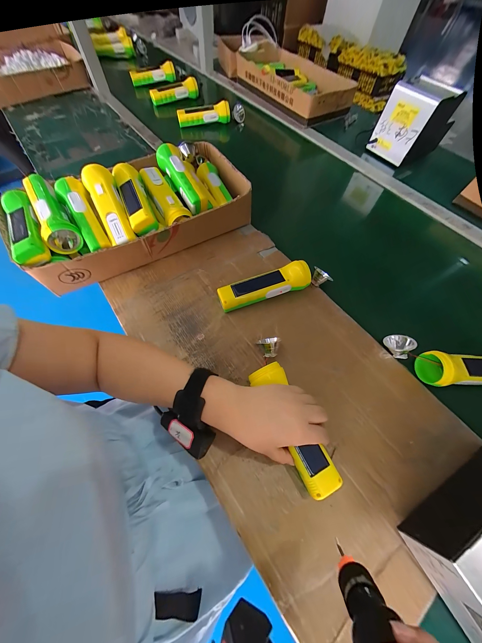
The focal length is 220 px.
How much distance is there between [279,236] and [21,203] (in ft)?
4.379

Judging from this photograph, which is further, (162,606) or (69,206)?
(69,206)

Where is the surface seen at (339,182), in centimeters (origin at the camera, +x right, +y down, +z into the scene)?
(54.1, -76.4, 119.0)

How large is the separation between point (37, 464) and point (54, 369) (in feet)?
0.492

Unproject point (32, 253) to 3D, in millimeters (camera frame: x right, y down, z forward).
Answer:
(-316, -102, 328)

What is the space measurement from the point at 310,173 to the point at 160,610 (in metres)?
1.506

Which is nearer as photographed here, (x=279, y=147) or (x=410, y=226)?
(x=410, y=226)

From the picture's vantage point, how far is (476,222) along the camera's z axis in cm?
57.6

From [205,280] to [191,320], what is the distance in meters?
0.088

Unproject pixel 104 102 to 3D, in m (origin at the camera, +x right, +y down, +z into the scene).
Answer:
(-0.465, -0.745, 0.735)

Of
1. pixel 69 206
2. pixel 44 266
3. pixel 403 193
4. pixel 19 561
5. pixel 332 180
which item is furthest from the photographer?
pixel 332 180

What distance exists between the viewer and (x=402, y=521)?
0.262 meters

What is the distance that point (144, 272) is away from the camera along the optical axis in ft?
1.394

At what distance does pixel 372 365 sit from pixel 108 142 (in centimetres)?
88.6

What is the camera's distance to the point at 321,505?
272mm

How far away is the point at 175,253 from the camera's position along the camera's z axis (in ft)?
1.471

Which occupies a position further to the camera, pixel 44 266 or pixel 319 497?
pixel 44 266

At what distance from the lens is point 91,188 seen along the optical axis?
380 millimetres

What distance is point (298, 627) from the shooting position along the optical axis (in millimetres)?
225

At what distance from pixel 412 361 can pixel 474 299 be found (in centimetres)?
50.8

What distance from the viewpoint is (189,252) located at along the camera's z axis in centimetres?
45.7

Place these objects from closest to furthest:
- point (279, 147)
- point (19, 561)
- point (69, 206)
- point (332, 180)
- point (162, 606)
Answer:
point (19, 561) < point (162, 606) < point (69, 206) < point (279, 147) < point (332, 180)

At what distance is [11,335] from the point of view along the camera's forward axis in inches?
7.59
